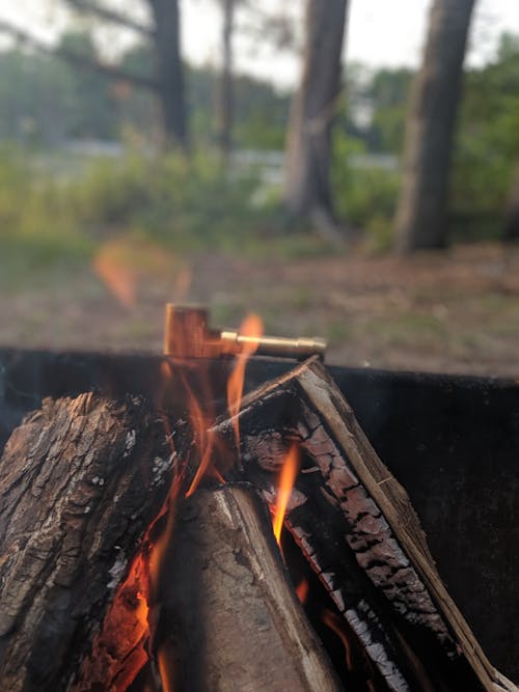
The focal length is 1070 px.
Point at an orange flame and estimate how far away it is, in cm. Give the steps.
Position in the image: (239, 368)
Edge pixels: (237, 447), (252, 313)
Size in pixels = √((252 − 237)² + (447 − 313)²) = 135 px
Actual size ≈ 8.4 cm
Distance from the camera = focal length × actual size / size in pixels = 1070 × 8.4 / 135 = 66.6 cm
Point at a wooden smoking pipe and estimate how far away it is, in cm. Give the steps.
Position in the image: (226, 342)
Edge pixels: (166, 330), (324, 353)
Size in pixels = √((324 − 166)² + (353 − 330)²) = 160 px
Actual size ≈ 9.8 cm
Distance from the camera = focal length × actual size / size in pixels = 1070 × 9.8 / 160 = 65.5 cm
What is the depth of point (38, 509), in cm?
55.3
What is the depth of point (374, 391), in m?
0.642
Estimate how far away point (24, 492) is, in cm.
56.4
